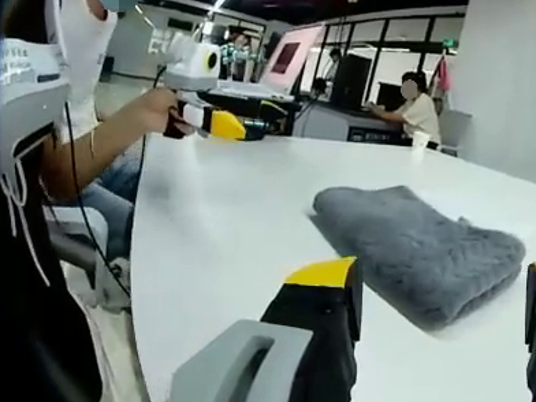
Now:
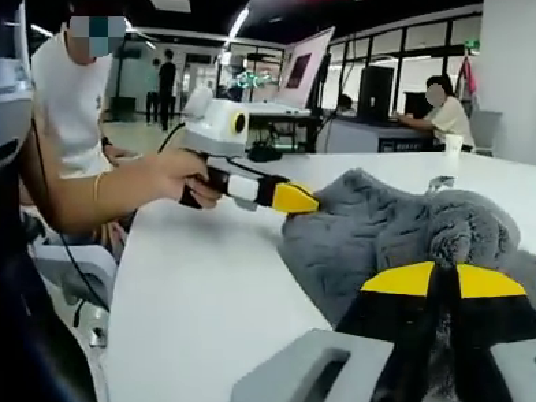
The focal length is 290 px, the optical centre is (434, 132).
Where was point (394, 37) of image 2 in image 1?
[375, 27]
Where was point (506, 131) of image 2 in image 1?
[474, 133]
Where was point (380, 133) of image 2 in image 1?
[351, 121]
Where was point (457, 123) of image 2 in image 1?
[426, 120]
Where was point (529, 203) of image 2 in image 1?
[481, 202]
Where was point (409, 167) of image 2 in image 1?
[374, 159]
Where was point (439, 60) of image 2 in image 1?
[417, 55]
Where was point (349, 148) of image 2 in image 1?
[321, 133]
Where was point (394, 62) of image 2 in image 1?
[372, 51]
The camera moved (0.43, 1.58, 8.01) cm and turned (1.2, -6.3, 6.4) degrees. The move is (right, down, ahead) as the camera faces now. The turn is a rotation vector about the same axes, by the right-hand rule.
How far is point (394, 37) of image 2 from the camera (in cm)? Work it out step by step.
Same point in image 1: (375, 27)
Lens distortion: too large to triangulate
Estimated depth ≈ 511.5 cm
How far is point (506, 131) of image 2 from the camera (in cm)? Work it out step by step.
Same point in image 1: (474, 133)
Lens distortion: small
Without the rotation = (474, 133) rotated by (-1.2, 6.3, -6.4) degrees = (507, 133)
Disparity in y = 133 - 131 = 2 px, too small to triangulate
Estimated depth ≈ 280.9 cm
